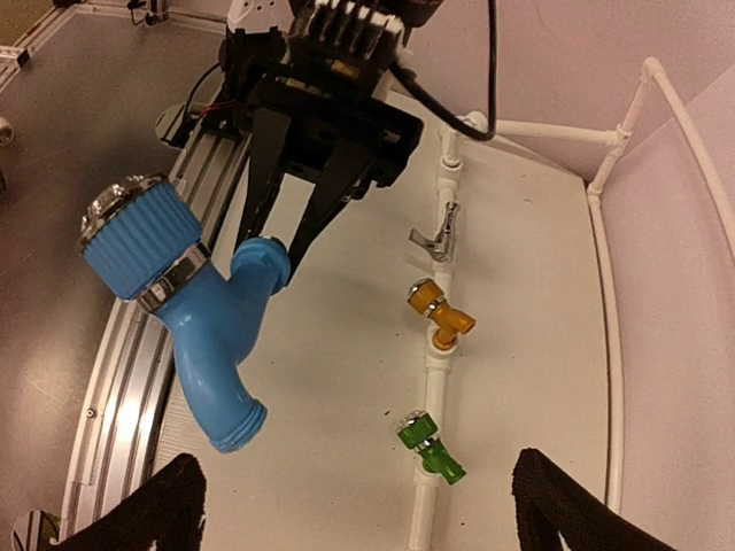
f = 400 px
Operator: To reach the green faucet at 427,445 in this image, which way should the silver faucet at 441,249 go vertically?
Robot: down
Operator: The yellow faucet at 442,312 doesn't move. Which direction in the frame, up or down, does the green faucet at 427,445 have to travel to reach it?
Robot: up
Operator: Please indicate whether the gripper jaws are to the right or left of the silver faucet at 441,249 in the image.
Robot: left
